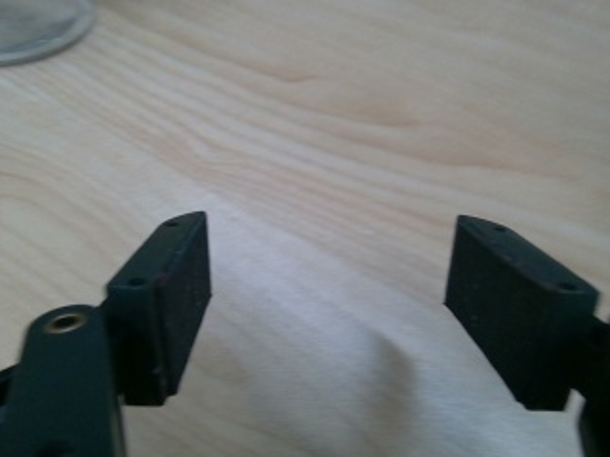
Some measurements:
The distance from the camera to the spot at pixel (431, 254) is fourteen centimetres.
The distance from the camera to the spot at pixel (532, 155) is seventeen centimetres.
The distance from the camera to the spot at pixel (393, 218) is fifteen centimetres.
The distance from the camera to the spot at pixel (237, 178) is fifteen centimetres.
